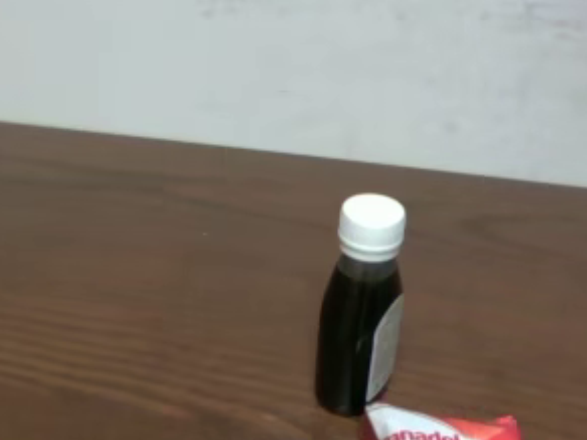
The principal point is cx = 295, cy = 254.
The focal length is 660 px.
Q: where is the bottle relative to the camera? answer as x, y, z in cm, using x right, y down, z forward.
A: (3.0, 2.9, 31.1)
